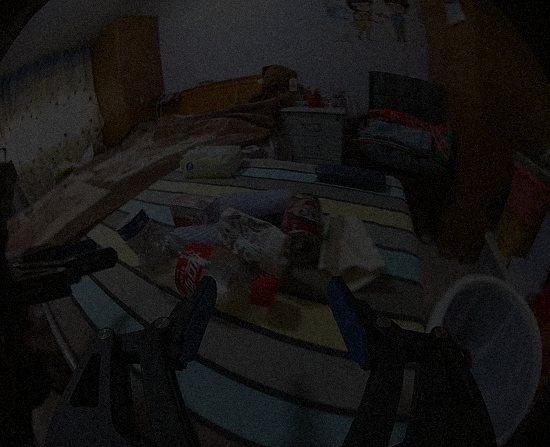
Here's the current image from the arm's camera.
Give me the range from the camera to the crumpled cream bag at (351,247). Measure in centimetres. approximately 21.5 cm
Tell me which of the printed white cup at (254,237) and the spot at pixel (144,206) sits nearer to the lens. the printed white cup at (254,237)
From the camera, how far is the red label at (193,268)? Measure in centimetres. approximately 17.3 cm
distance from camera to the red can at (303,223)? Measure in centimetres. approximately 22.7 cm
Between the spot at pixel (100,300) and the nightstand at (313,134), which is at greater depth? the nightstand at (313,134)
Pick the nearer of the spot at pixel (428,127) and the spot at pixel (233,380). the spot at pixel (233,380)
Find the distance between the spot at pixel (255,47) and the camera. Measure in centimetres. approximately 121.6 cm
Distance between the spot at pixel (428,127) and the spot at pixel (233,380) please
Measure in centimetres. approximately 121.5 cm
